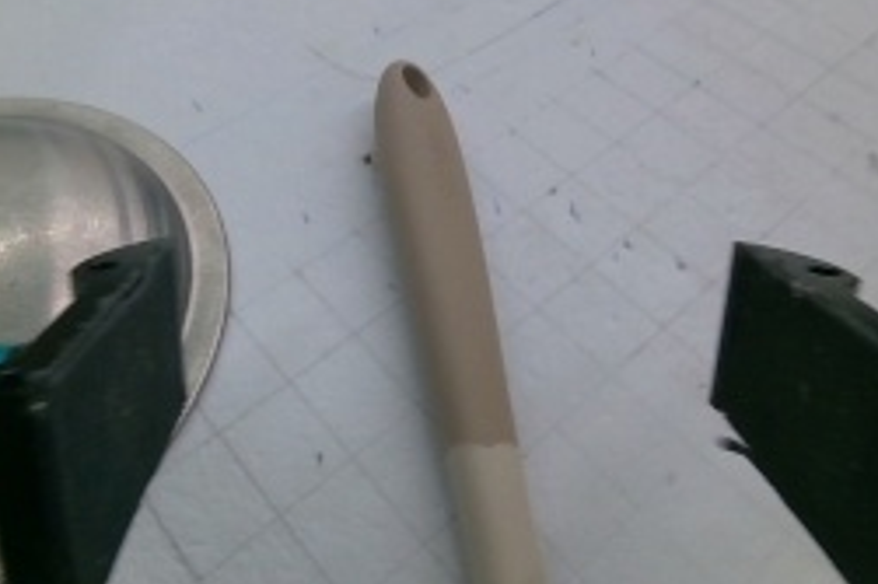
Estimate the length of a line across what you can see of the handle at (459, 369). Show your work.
True size ≈ 1.8 cm
Opposite edges: (427, 376), (502, 360)
Apparent size = √((502 - 427)² + (376 - 360)²) = 77 px
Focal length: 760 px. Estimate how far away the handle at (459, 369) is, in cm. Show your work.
Depth = focal length · true size / apparent size = 760 · 1.8 / 77 = 17.8 cm
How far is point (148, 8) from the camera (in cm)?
26.3
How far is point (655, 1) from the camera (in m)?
0.266
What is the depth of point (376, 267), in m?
0.196
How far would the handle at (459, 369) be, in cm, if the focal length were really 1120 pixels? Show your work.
Depth = focal length · true size / apparent size = 1120 · 1.8 / 77 = 26.2 cm
